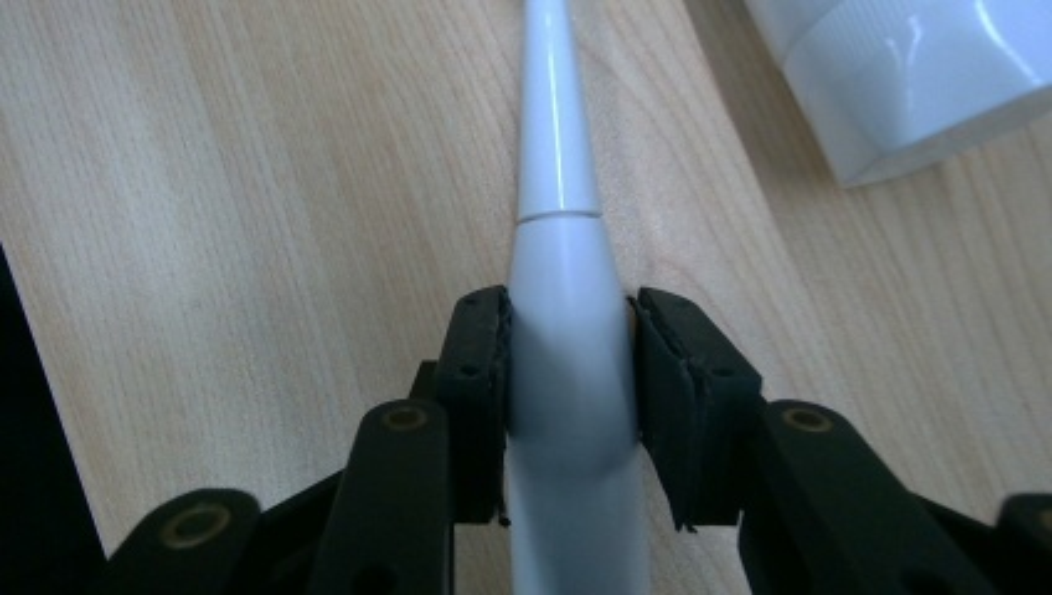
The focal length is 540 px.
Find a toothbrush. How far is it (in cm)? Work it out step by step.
Pixel: (574, 487)
Edges: (511, 301), (620, 295)
Size in the image = sqrt((620 - 511)^2 + (301 - 295)^2) = 109 px
Real size: about 1.8 cm
Depth = focal length * real size / size in the image = 540 * 1.8 / 109 = 8.9 cm
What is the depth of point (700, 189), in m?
0.112
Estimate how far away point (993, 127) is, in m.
0.087
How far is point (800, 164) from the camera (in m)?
0.112
